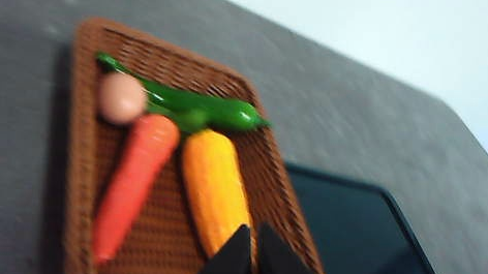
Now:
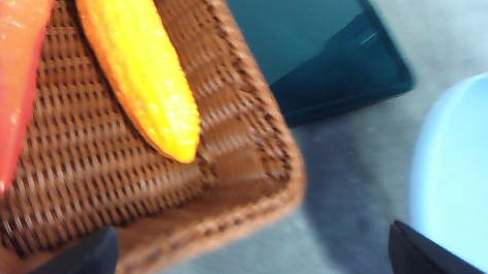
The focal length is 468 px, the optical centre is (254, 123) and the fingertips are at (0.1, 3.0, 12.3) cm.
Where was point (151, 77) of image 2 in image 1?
[226, 209]
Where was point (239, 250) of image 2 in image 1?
out of view
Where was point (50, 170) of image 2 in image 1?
[135, 262]
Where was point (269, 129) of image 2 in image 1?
[308, 269]
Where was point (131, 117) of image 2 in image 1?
[204, 237]
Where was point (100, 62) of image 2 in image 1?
[191, 195]
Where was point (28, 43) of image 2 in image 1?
[149, 168]
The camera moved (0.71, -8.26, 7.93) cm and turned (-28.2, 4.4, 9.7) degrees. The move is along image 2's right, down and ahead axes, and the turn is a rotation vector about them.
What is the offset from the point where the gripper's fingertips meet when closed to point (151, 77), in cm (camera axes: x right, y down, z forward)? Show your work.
Match in image 1: (226, 209)
Lens distortion: small
Without the rotation = (226, 209) rotated by (28.2, -4.4, -9.7) degrees = (183, -19)
Disparity in y = -19 - 77 = -96 px
Pixels from centre = -19 - 123 = -142 px
Depth = (focal length * move down - pixels from centre * move ahead) / disparity = (468 * (-8.26) - (-142) * 7.93) / (-96) = (-3865.68 - (-1126.06)) / (-96) = -2739.62 / (-96) = 28.5 cm
Right of the camera = (x - centre x) * depth / focal length = (151 - 254) * 28.5 / 468 = -6.3 cm
Down from the camera = (y - centre y) * depth / focal length = (77 - 123) * 28.5 / 468 = -2.8 cm
Offset = (right, down, depth) - fingertips = (-6.3, -2.8, 28.5) - (0.1, 3.0, 12.3) = (-6.4, -5.8, 16.2) cm
If I closed now, would that point be between the fingertips? no
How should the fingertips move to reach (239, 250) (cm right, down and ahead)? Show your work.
Match in image 1: out of view, so can't triangulate
Estimated depth: about 32.3 cm
Right of the camera = (x - centre x) * depth / focal length = (239 - 254) * 32.3 / 468 = -1.0 cm
Down from the camera = (y - centre y) * depth / focal length = (250 - 123) * 32.3 / 468 = 8.8 cm
Offset = (right, down, depth) - fingertips = (-1.0, 8.8, 32.3) - (0.1, 3.0, 12.3) = (-1.1, 5.8, 20.0) cm
If I closed now, would that point be between the fingertips? no
